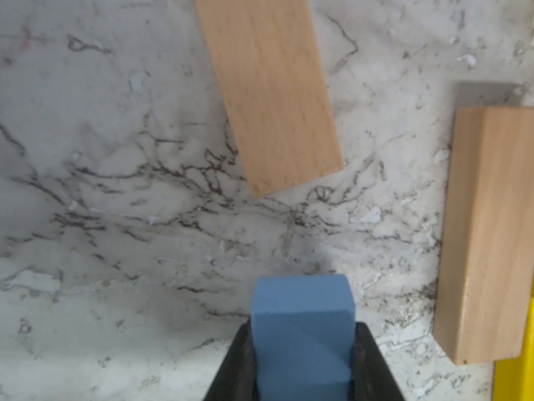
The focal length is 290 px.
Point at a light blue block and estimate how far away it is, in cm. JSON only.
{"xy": [301, 308], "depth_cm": 8.0}
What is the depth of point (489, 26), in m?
0.104
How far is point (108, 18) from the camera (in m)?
0.084
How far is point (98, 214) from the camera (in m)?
0.093
